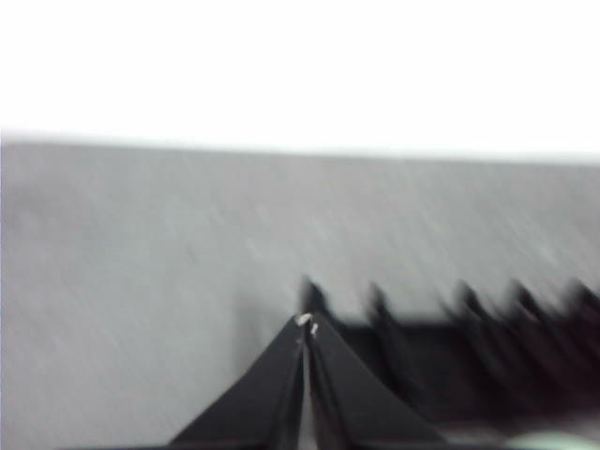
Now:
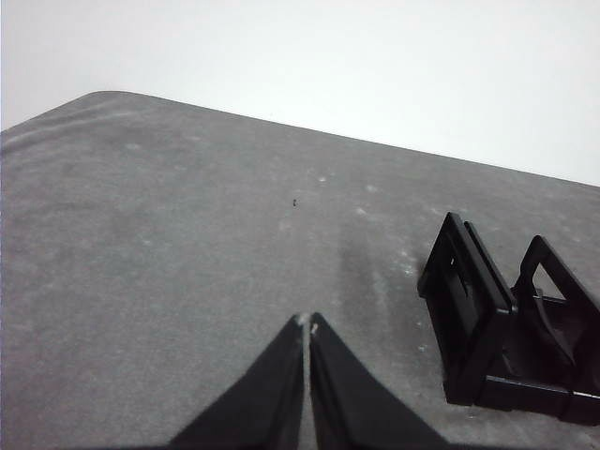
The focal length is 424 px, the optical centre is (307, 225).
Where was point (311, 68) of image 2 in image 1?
[196, 95]
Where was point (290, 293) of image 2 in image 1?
[188, 362]
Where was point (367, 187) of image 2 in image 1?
[262, 218]
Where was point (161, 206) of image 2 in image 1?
[66, 289]
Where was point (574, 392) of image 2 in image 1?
hidden
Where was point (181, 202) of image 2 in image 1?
[84, 279]
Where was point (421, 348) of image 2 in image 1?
hidden
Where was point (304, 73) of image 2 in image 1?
[190, 100]
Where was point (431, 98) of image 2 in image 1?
[314, 111]
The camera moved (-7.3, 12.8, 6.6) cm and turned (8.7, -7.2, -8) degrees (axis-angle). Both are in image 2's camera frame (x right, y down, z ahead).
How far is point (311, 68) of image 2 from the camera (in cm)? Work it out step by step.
Same point in image 1: (196, 95)
Lens distortion: small
Without the rotation = (196, 95) rotated by (-8.7, 7.2, 8) degrees = (268, 155)
Shift in y = 155 − 68 = 87 px
Pixels from centre = 155 − 225 = -70 px
Depth = (focal length × move down − pixels from centre × move ahead) ÷ shift = (424 × 12.8 − (-70) × 6.6) ÷ 87 = (5427.2 − (-462)) ÷ 87 = 5889.2 ÷ 87 = 67.7 cm
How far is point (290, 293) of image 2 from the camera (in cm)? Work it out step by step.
Same point in image 1: (188, 362)
Lens distortion: small
Without the rotation = (188, 362) rotated by (-8.7, 7.2, 8) degrees = (216, 416)
Shift in y = 416 − 293 = 123 px
Pixels from centre = 416 − 225 = 191 px
Depth = (focal length × move down − pixels from centre × move ahead) ÷ shift = (424 × 12.8 − 191 × 6.6) ÷ 123 = (5427.2 − 1260.6) ÷ 123 = 4166.6 ÷ 123 = 33.9 cm
